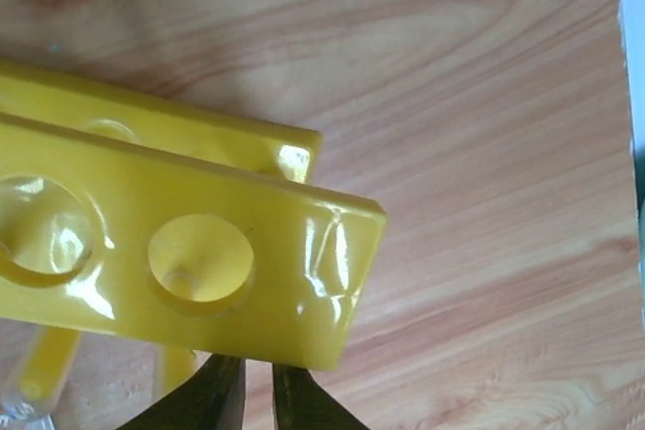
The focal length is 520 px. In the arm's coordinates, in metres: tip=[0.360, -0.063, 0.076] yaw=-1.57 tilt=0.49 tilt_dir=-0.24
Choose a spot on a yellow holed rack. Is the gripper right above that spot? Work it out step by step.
Yellow holed rack: pixel (69, 205)
Spot straight below the gripper: (244, 274)
Offset right in the image ≈ -0.038 m
Offset up in the image ≈ 0.050 m
Image right, in the arm's axes = (cos(yaw), sin(yaw)) = (cos(-1.57), sin(-1.57)) = (0.001, -1.000)
Image up, in the arm's axes = (-sin(yaw), cos(yaw)) = (1.000, 0.001)
Move = offset right · image right + offset up · image up = -0.038 · (0.001, -1.000) + 0.050 · (1.000, 0.001) = (0.050, 0.038) m
Target = tip + move = (0.360, -0.063) + (0.050, 0.038) = (0.410, -0.025) m
Distance to move = √(0.050² + 0.038²) = 0.063 m
Lined up (within 0.02 m)? 0.063 ≥ 0.02, so no
